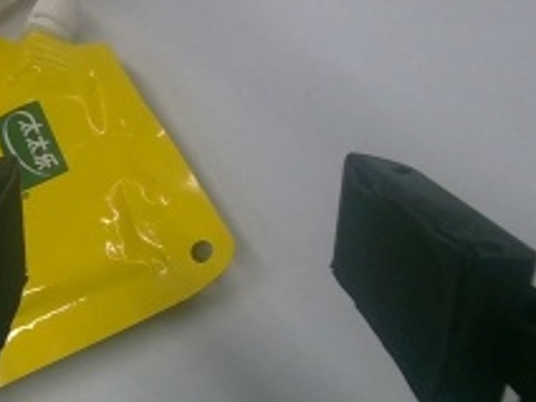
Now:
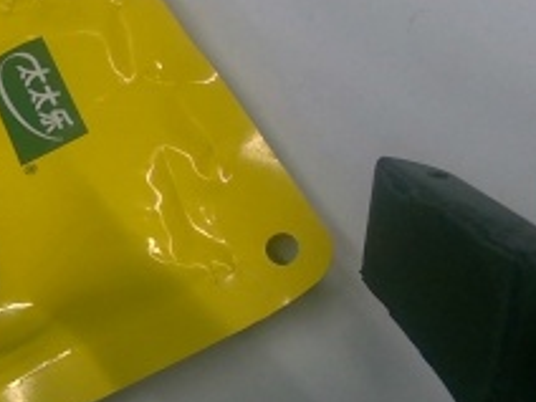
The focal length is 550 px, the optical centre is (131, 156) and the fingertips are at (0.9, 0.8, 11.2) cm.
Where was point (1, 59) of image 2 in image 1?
[6, 116]
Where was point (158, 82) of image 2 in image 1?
[121, 134]
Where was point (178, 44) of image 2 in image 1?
[137, 107]
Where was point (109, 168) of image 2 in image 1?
[83, 194]
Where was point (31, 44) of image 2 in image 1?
[30, 105]
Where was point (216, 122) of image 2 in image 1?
[161, 164]
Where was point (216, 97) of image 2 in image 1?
[162, 146]
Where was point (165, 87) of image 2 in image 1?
[127, 138]
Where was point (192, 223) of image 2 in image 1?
[139, 233]
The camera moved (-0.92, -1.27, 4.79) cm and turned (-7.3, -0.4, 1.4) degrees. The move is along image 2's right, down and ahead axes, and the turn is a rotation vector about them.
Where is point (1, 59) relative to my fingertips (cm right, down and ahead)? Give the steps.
In image 1: (6, 116)
Lens distortion: small, but the parallax is too slight for a reliable depth
Depth ≈ 15.2 cm
Right of the camera = (x - centre x) · depth / focal length = (1 - 131) · 15.2 / 550 = -3.6 cm
Down from the camera = (y - centre y) · depth / focal length = (59 - 156) · 15.2 / 550 = -2.7 cm
Offset = (right, down, depth) - fingertips = (-3.6, -2.7, 15.2) - (0.9, 0.8, 11.2) = (-4.5, -3.5, 4.0) cm
Between the fingers? no
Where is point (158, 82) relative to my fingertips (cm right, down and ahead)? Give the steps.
In image 1: (121, 134)
Lens distortion: small
With the camera's turn undone = (121, 134) rotated by (7.3, 0.4, -1.4) degrees = (123, 63)
Disparity in x = 123 - 158 = -35 px
Pixels from centre = 123 - 131 = -8 px
Depth = (focal length · move right - pixels from centre · move ahead) / disparity = (550 · (-0.92) - (-8) · 4.79) / (-35) = (-506 - (-38.32)) / (-35) = -467.68 / (-35) = 13.4 cm
Right of the camera = (x - centre x) · depth / focal length = (158 - 131) · 13.4 / 550 = 0.7 cm
Down from the camera = (y - centre y) · depth / focal length = (82 - 156) · 13.4 / 550 = -1.8 cm
Offset = (right, down, depth) - fingertips = (0.7, -1.8, 13.4) - (0.9, 0.8, 11.2) = (-0.2, -2.6, 2.2) cm
Between the fingers? no
